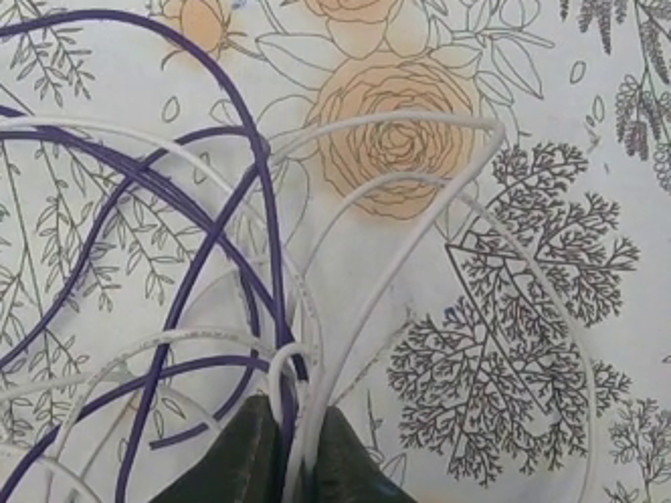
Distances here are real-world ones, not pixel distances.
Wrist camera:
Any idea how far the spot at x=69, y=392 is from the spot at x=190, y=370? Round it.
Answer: That's roughly 3 centimeters.
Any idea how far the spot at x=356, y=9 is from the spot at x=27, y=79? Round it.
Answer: That's roughly 8 centimeters.
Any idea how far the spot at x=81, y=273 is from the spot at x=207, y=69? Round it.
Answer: That's roughly 6 centimeters.
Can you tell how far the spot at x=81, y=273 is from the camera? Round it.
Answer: The camera is 19 centimeters from the spot at x=81, y=273.
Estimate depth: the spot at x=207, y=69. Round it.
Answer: The spot at x=207, y=69 sits about 19 centimeters away.
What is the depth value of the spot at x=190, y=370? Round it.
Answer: Somewhere near 19 centimeters.
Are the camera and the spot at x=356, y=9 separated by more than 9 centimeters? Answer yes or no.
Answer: Yes
